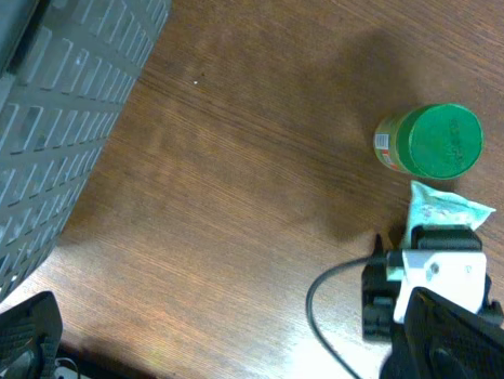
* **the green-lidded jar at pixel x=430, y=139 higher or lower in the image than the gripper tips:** higher
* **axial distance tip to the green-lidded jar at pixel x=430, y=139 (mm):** 220
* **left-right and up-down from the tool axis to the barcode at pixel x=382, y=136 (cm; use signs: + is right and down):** [+14.9, +4.2]
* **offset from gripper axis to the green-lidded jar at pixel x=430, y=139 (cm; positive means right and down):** [+16.9, +2.6]
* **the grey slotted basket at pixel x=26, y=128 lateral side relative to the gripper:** left
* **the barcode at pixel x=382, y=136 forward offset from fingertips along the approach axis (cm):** 27.4
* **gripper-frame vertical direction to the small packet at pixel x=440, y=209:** down
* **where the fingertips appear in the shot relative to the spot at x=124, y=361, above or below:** above
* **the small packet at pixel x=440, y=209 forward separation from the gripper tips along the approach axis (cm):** 23.6
